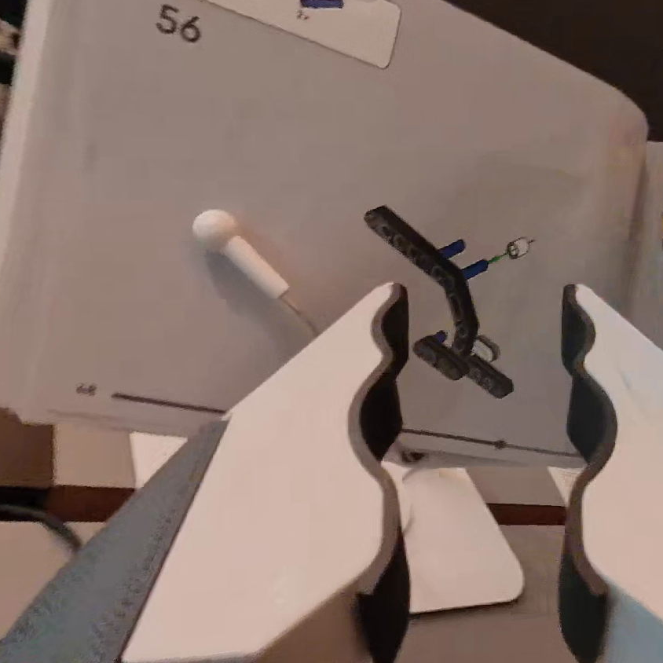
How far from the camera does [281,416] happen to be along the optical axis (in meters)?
0.099

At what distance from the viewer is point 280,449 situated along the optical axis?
0.304ft

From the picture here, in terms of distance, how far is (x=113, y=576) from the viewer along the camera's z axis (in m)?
0.079

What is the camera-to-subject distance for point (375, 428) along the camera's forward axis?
0.101m

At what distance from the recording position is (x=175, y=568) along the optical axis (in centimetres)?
7.8

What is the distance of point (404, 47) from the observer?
17.2 centimetres

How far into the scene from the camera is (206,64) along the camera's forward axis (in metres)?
0.167

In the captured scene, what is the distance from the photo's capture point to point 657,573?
2.48 inches

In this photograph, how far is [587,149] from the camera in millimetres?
189
